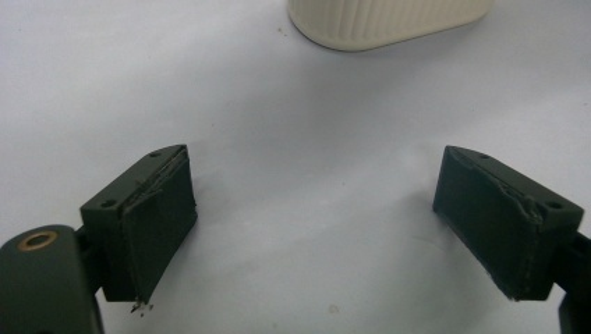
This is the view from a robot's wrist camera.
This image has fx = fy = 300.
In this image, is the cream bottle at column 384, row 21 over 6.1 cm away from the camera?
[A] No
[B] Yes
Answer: B
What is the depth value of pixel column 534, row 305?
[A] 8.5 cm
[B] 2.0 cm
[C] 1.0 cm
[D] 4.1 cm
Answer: A
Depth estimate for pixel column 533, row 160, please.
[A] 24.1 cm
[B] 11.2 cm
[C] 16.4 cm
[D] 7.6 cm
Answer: B
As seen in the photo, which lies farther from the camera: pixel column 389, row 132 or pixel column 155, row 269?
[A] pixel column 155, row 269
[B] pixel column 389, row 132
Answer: B
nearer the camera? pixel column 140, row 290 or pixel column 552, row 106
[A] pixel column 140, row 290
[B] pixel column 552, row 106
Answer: A
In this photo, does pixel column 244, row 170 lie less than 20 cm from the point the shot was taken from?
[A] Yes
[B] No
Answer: A
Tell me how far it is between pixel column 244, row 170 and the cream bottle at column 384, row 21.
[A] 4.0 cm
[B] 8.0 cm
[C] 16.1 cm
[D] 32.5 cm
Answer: B
